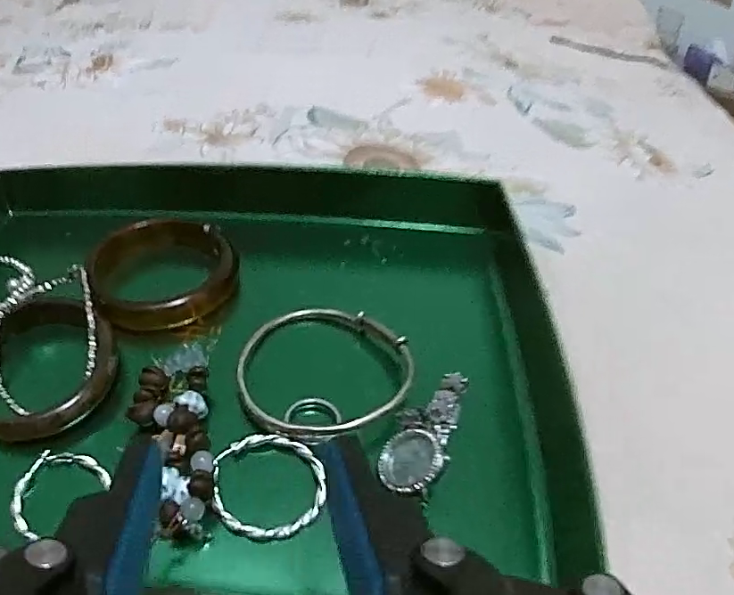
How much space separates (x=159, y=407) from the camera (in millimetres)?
180

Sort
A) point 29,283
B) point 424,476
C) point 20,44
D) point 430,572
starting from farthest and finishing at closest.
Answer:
point 20,44 → point 29,283 → point 424,476 → point 430,572

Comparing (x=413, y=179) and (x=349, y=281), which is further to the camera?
(x=413, y=179)

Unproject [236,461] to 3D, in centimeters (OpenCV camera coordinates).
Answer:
(-4.4, 5.8, 18.3)

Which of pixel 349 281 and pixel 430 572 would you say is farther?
pixel 349 281

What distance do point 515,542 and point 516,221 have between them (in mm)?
148

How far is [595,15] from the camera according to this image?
35.63 inches

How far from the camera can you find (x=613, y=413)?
0.21 metres

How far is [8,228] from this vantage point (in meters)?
0.27

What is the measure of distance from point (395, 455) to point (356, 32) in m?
0.60

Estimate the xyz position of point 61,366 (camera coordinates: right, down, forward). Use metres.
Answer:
(-0.126, 0.029, 0.202)

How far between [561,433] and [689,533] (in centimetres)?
7.4

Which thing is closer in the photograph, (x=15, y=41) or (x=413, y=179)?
(x=413, y=179)

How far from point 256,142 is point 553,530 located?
0.988 feet

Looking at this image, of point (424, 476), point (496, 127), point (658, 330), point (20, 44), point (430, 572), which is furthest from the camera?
point (20, 44)

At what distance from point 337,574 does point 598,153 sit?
400mm

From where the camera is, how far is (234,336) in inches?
8.96

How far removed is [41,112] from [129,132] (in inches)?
4.41

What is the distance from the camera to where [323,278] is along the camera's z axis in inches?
10.26

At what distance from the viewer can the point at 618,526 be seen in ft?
0.57

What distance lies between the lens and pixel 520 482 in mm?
188

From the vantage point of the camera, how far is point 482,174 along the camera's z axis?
36.3cm

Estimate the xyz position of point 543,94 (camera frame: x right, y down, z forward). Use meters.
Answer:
(0.192, -0.207, 0.526)
